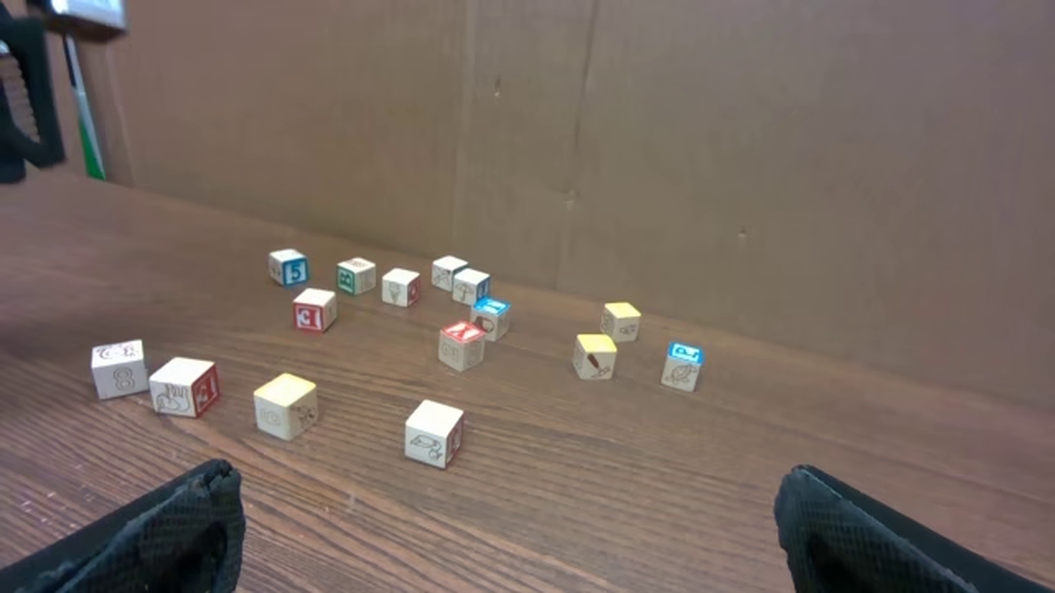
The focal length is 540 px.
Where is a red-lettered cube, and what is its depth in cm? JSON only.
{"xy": [317, 302], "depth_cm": 49.4}
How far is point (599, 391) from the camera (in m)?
0.467
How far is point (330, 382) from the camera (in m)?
0.435
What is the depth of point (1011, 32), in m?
0.440
